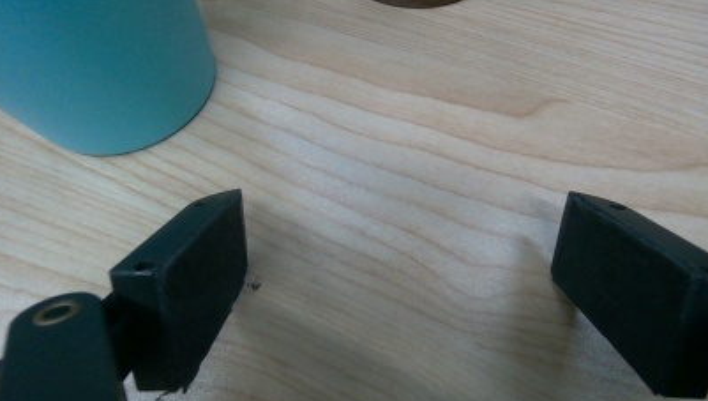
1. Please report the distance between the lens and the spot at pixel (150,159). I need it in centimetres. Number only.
11.9
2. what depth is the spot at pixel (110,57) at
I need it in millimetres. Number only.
92
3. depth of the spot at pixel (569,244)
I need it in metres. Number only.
0.083
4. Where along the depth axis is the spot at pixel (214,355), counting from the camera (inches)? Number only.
3.7
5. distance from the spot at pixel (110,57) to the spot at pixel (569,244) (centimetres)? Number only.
11.5
